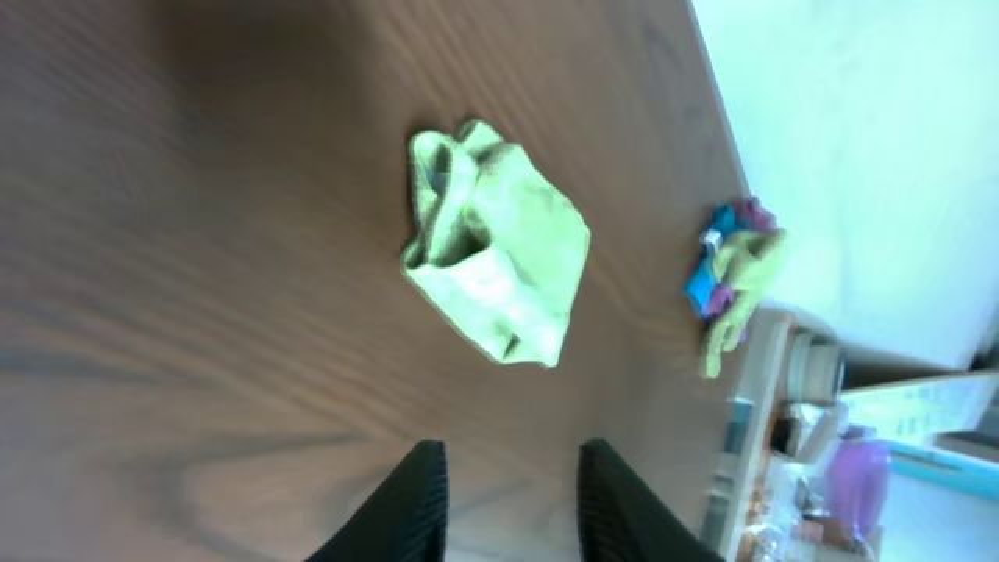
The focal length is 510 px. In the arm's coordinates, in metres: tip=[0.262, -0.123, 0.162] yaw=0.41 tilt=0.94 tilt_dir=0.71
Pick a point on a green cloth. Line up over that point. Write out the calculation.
Green cloth: at (494, 258)
Going straight down, the gripper lands at: (152, 307)
Offset right in the picture: about 0.132 m
Offset up in the picture: about 0.010 m
Picture right, in the arm's axes = (cos(yaw), sin(yaw)) = (cos(0.41), sin(0.41)) = (0.917, 0.399)
Picture up, in the arm's axes = (-sin(yaw), cos(yaw)) = (-0.399, 0.917)
Move = offset right * picture right + offset up * picture up = 0.132 * (0.917, 0.399) + 0.010 * (-0.399, 0.917) = (0.117, 0.062) m
Target = tip + move = (0.262, -0.123) + (0.117, 0.062) = (0.379, -0.061) m
Length of the move = sqrt(0.117^2 + 0.062^2) = 0.132 m
Lined up to begin with (within 0.02 m)? 0.132 >= 0.02, so no
